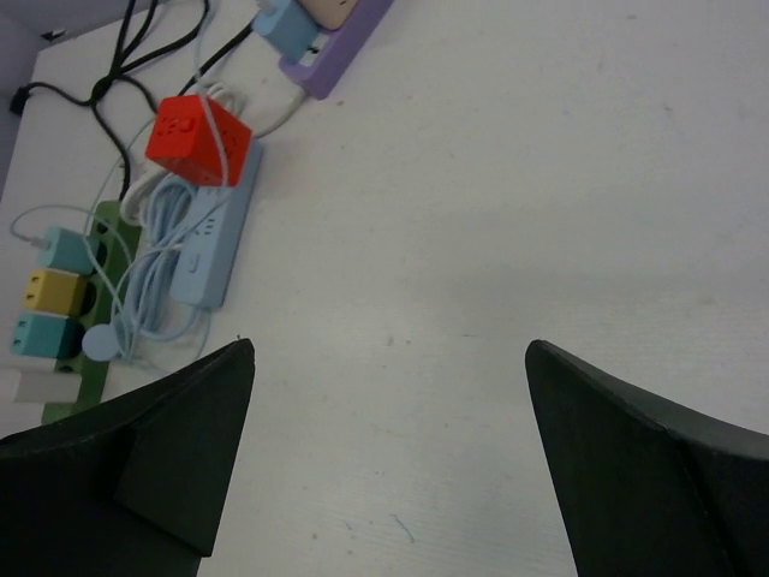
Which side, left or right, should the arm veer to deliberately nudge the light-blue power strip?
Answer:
left
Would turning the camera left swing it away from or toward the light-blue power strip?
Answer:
toward
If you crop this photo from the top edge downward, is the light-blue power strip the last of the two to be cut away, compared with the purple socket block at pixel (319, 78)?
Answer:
yes
